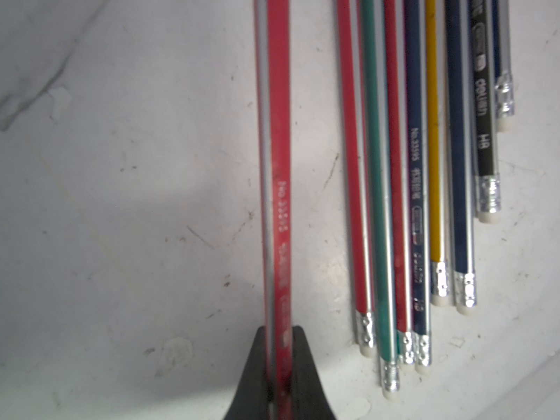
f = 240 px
Which one's nearer, the spot at pixel [353, 365] or the spot at pixel [357, 121]? Answer in a sentence. Answer: The nearer one is the spot at pixel [357, 121].
From the viewpoint of this shot, is the spot at pixel [504, 185] under 20 cm away? Answer: yes
How far into the scene is the spot at pixel [33, 246], counting from the camera (centimeters)? Answer in a sentence. Answer: I'd say 8.4 cm.
Which lies at the greater depth: the spot at pixel [131, 179] or the spot at pixel [539, 387]? Tell me briefly. Answer: Probably the spot at pixel [539, 387].
How much distance lies between the spot at pixel [504, 185] and the spot at pixel [357, 121], point to point (centimeters)? Answer in a sentence. Answer: That's roughly 7.5 cm.
How far apart are the spot at pixel [33, 246] and the spot at pixel [195, 199] in real space, point to point (centimeters)? Tell me briefly. Answer: Best guess: 5.8 cm.
How far is the spot at pixel [195, 199] from me, looking through this camera (centimeters)? Tell me briefly. Answer: Around 8.8 cm.
Taking depth into account, what's the distance between the spot at pixel [353, 365] and the spot at pixel [539, 387] (centimeters)? Answer in a sentence. Answer: I'd say 10.7 cm.
